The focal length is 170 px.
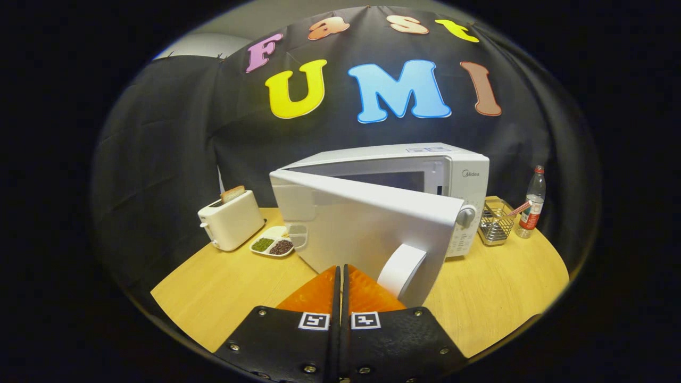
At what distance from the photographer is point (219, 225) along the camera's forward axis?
1.325 ft

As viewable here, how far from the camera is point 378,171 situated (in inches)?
10.42

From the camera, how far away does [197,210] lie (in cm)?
66.5

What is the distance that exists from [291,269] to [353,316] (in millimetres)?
332

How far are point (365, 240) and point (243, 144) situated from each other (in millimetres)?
858

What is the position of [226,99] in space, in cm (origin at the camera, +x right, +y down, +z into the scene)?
(-67.0, -63.7, 64.9)

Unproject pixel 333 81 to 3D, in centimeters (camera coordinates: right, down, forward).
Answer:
(-4.5, -53.5, 54.7)

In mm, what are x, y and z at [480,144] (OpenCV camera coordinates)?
(517, -237, 487)

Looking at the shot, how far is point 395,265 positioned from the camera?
0.365 feet

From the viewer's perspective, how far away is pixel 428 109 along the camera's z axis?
19.74 inches

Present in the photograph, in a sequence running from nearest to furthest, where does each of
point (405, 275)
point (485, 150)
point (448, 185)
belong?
point (405, 275) < point (448, 185) < point (485, 150)

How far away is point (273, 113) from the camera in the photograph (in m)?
0.648

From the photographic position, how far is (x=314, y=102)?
23.65 inches

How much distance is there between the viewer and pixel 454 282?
235mm

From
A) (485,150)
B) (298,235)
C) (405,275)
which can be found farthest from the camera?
(485,150)

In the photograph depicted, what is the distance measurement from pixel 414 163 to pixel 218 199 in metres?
1.007

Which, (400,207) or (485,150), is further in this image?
(485,150)

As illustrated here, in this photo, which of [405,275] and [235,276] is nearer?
[405,275]

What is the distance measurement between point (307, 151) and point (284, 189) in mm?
475

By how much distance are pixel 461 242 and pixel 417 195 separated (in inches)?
9.60

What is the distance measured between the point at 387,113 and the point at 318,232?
22.05 inches

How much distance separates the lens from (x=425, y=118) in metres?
0.522

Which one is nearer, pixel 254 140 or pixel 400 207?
pixel 400 207
